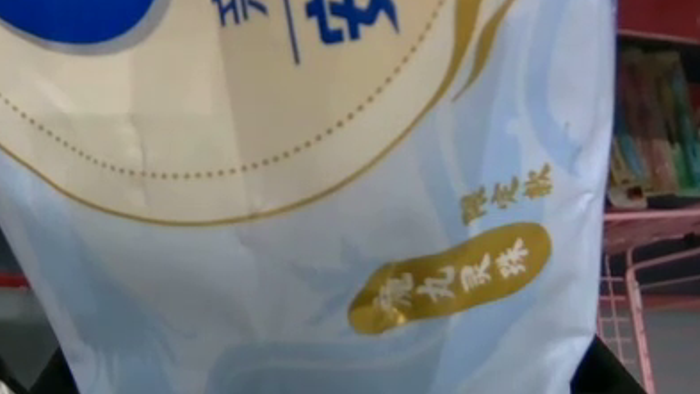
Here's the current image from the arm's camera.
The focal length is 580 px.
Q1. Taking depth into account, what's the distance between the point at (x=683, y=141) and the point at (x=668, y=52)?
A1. 5.6 inches

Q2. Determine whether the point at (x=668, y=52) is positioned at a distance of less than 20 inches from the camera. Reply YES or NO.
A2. NO

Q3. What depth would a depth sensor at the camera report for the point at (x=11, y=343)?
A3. 39.1 inches

